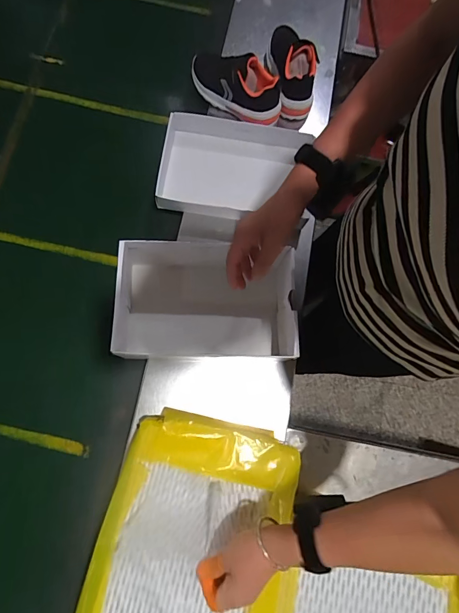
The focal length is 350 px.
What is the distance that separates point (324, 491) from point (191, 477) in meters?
0.244

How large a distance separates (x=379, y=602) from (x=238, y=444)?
1.074ft

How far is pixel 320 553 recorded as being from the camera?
0.409 metres

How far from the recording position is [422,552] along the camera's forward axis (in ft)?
1.122

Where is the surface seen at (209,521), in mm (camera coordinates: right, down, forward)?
(-32, 318, 530)

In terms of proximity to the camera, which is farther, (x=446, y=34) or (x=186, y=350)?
(x=186, y=350)

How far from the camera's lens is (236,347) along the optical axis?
2.182 ft

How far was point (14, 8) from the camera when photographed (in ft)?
2.892

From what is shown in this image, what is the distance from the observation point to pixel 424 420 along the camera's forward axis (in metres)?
1.437

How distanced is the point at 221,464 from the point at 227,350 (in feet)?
0.654

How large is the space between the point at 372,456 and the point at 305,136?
630 mm

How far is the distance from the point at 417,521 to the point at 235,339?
387 mm

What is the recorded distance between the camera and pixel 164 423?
55.5cm

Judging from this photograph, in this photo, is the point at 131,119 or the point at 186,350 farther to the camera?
the point at 131,119

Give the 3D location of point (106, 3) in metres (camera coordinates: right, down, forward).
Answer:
(-0.313, -0.764, 0.855)

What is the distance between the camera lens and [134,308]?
0.656m

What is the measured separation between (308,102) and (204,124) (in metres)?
0.228

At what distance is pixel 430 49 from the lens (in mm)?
363

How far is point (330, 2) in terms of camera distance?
90.1cm

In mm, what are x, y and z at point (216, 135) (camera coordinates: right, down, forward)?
(-29, -365, 741)

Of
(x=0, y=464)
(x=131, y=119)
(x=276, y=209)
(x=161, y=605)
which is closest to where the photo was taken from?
(x=276, y=209)

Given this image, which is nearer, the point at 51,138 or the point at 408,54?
the point at 408,54

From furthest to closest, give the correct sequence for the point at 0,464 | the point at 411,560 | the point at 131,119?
1. the point at 131,119
2. the point at 0,464
3. the point at 411,560
